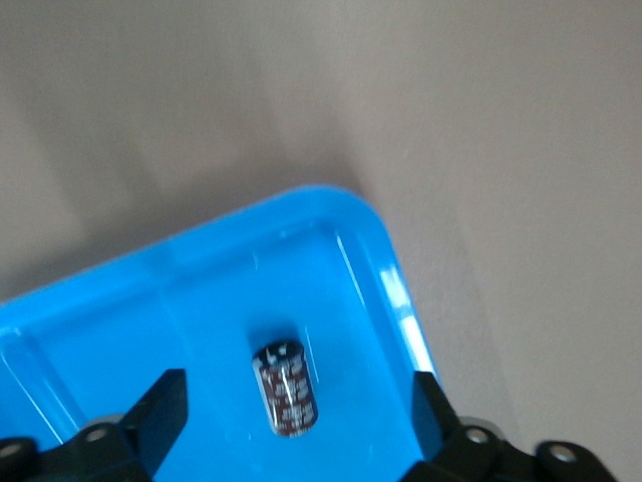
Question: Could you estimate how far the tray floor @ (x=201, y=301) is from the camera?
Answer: Approximately 223 millimeters

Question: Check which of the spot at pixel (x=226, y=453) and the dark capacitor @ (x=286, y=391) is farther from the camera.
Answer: The spot at pixel (x=226, y=453)

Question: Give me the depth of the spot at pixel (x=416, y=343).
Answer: Approximately 199 millimeters

